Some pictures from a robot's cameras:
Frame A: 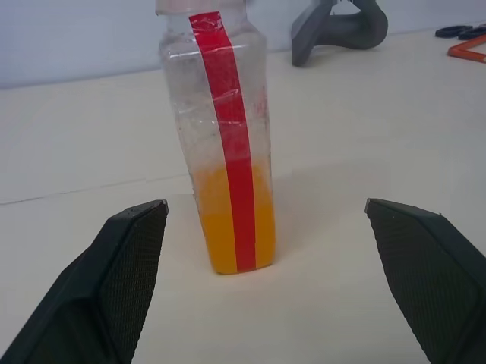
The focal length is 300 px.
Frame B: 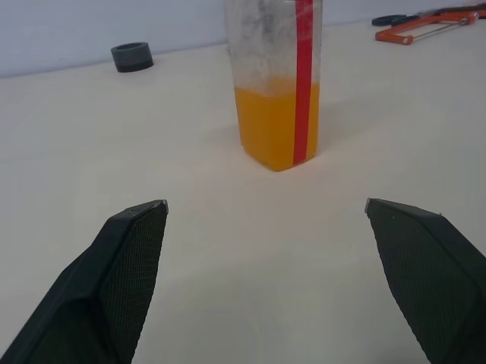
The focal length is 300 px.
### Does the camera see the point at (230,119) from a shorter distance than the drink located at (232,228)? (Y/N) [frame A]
Y

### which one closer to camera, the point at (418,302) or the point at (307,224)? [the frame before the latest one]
the point at (418,302)

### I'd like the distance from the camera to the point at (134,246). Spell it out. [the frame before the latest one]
seven centimetres

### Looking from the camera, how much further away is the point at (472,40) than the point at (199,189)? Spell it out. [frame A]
thirty-seven centimetres

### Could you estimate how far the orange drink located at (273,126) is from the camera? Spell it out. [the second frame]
nineteen centimetres

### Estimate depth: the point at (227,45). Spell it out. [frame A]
twelve centimetres

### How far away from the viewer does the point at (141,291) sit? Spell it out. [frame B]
eight centimetres

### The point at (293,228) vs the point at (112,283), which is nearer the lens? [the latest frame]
the point at (112,283)

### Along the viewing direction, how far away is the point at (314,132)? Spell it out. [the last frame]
twenty-one centimetres

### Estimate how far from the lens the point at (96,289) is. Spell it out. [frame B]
six centimetres

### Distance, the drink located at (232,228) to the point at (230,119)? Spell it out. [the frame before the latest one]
six centimetres

